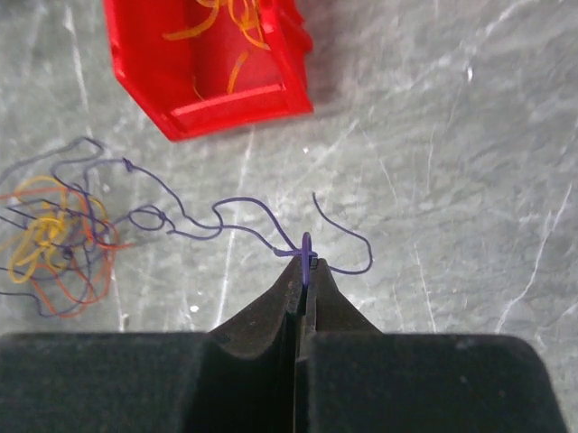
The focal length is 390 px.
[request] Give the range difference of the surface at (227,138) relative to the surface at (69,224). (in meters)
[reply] About -0.072 meters
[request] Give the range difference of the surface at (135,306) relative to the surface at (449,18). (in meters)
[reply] About 0.120 meters
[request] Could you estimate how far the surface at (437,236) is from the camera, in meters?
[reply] About 0.274 meters
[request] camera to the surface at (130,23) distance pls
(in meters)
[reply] About 0.279 meters
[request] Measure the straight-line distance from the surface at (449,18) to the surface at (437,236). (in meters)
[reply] About 0.153 meters
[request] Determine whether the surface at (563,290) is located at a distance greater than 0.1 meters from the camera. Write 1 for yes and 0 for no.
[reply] 1
